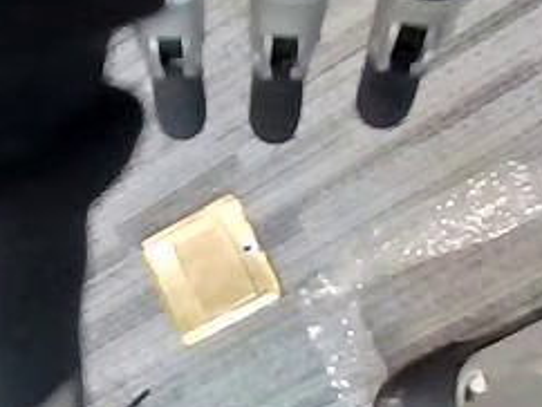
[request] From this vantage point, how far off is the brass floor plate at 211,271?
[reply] It's about 65.4 cm away.
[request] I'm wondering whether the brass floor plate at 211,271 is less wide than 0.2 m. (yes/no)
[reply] yes
